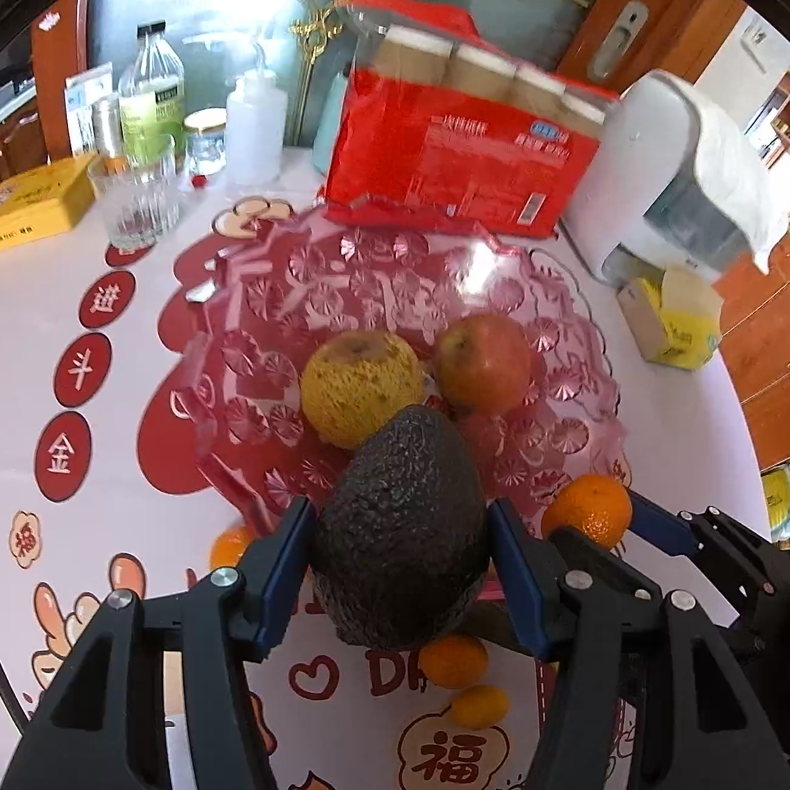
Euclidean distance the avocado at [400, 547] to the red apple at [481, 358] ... 16.0 centimeters
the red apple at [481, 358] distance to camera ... 22.6 centimeters
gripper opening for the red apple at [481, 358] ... 6.5 centimeters
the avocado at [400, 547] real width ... 5.1 centimeters
